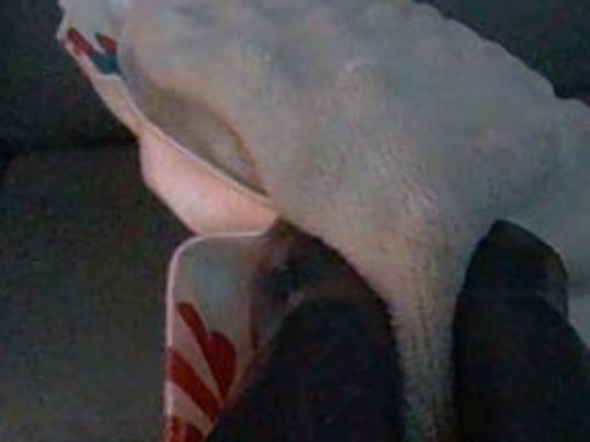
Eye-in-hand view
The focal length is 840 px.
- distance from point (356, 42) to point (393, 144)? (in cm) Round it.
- 4cm
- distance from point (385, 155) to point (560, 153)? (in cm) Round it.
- 4cm
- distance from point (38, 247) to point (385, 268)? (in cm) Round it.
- 49cm
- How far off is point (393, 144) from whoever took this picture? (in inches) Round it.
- 3in
